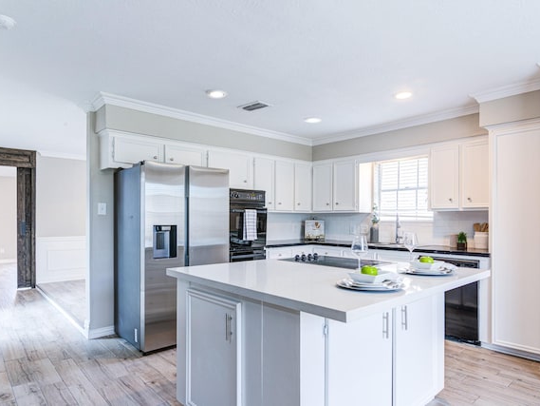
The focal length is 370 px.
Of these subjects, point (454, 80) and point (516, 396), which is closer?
point (516, 396)

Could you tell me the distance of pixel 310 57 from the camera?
2665mm

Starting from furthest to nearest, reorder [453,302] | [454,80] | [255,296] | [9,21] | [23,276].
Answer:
[23,276] → [453,302] → [454,80] → [9,21] → [255,296]

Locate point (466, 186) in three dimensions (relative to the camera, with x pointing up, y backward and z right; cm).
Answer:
(17, -386, 207)

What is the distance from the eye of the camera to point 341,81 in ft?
10.3

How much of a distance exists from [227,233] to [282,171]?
1.64 meters

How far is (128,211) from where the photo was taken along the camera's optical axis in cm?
358

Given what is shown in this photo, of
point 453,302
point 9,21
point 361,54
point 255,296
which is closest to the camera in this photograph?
point 255,296

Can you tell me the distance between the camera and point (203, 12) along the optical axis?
2085 millimetres

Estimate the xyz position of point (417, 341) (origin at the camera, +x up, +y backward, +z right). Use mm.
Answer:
(-831, -2200, 883)

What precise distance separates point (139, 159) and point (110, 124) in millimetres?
427

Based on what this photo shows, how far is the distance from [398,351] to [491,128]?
2422 mm

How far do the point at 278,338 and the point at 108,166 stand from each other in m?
2.76

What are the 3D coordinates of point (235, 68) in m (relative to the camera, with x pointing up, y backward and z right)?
(1.05, -2.89, -0.27)

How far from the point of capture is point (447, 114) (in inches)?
158

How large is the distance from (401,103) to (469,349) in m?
2.45

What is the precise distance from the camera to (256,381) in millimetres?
1801

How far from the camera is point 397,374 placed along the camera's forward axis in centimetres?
204

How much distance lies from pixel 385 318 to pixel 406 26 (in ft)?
5.60

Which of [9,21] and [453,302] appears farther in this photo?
[453,302]

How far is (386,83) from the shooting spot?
316 cm

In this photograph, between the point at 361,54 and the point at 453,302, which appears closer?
the point at 361,54

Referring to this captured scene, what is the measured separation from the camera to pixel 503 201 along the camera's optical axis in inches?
129
